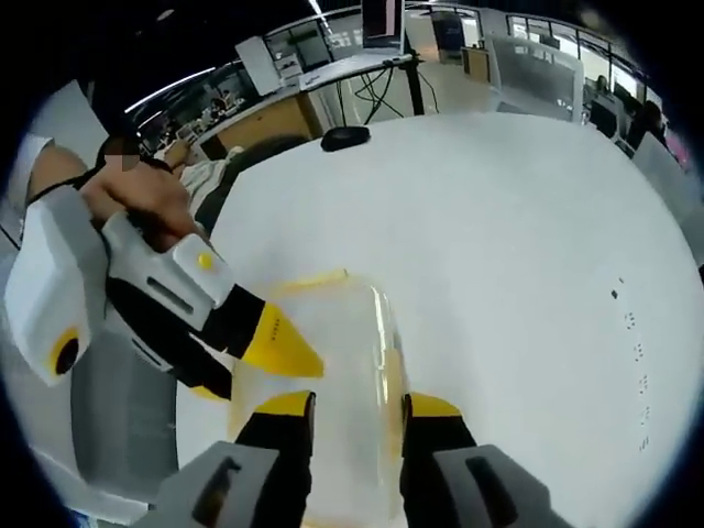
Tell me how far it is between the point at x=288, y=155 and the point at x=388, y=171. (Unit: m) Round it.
0.27 metres.
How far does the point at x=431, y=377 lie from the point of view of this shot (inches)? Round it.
7 inches.
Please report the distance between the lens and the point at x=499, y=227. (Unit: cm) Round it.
23 centimetres.
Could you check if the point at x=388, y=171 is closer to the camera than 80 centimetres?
Yes.
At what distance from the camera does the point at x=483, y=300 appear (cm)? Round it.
20 centimetres.
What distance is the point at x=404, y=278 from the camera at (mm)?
233 millimetres.
